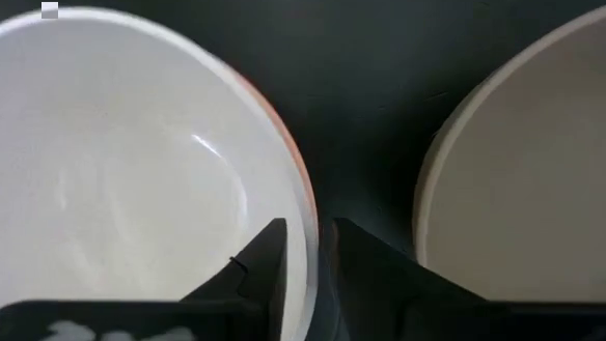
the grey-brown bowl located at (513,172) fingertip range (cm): 12.6
